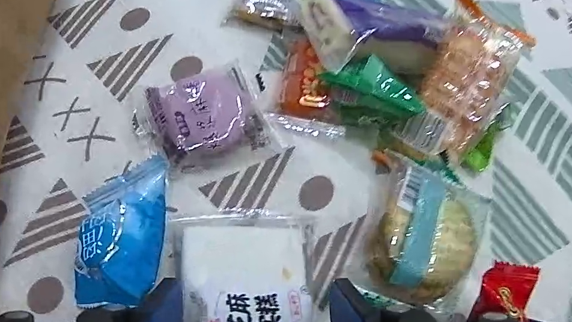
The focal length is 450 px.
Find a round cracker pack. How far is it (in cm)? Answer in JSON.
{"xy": [424, 247], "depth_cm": 17.3}
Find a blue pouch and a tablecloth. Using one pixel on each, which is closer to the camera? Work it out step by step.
Blue pouch: pixel (124, 247), depth ~ 15.8 cm
Tablecloth: pixel (562, 141), depth ~ 25.5 cm
Depths: 15.8 < 25.5
Closer to the camera: blue pouch
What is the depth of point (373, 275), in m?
0.18
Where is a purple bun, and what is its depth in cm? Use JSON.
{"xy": [202, 114], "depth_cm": 19.5}
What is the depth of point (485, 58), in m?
0.20
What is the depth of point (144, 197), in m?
0.17
